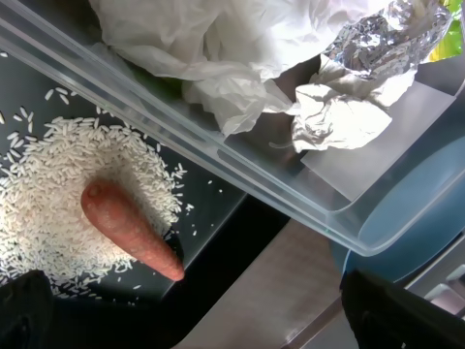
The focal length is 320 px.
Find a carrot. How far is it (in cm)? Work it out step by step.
Position in the image: (112, 213)
Opposite edges: (120, 246), (146, 219)
Size in the image = sqrt((146 - 120)^2 + (246 - 219)^2) = 37 px
True size ≈ 2.3 cm
Distance = focal length * true size / size in the image = 320 * 2.3 / 37 = 19.9 cm
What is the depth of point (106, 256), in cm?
23.7
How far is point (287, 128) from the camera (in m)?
0.237
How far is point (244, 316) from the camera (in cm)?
37.8
